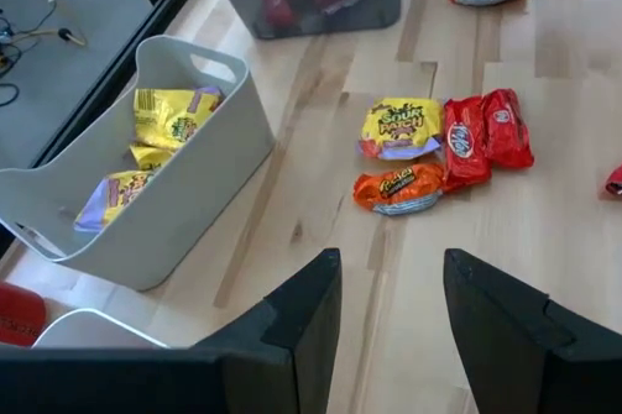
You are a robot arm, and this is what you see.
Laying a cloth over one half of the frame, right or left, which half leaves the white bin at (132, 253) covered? left
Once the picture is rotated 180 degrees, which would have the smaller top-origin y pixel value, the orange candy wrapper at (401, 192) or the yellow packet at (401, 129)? the orange candy wrapper
